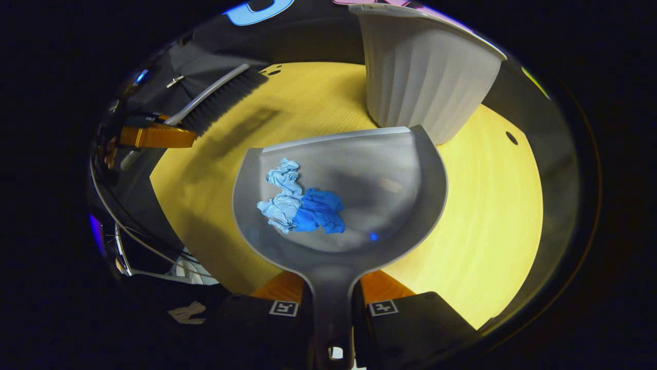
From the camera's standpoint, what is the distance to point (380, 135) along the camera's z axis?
0.167m

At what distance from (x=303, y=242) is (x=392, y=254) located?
8.4 centimetres

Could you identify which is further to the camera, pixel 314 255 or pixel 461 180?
pixel 461 180

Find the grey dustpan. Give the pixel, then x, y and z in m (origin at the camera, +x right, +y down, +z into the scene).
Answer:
(369, 169), at (0.042, -0.023, 0.165)

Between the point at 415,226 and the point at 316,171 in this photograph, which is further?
the point at 316,171

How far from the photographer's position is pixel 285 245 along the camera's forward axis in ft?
0.472

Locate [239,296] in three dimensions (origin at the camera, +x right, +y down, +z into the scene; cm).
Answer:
(-5.1, 7.0, 6.4)

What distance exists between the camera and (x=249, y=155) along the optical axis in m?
0.176

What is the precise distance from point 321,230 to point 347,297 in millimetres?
79

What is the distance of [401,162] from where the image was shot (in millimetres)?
160

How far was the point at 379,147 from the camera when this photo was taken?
0.552 ft

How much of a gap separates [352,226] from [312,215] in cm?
4.0

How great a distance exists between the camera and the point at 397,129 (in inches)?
6.52

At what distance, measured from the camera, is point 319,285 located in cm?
9.6

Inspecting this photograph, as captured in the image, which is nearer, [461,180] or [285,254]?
[285,254]

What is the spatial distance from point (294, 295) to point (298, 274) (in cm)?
2.5

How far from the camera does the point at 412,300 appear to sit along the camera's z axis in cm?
6.0

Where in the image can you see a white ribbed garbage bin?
[423, 76]

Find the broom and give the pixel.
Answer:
[218,100]

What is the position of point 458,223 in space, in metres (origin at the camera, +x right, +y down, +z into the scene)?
(0.174, 0.053, 0.168)
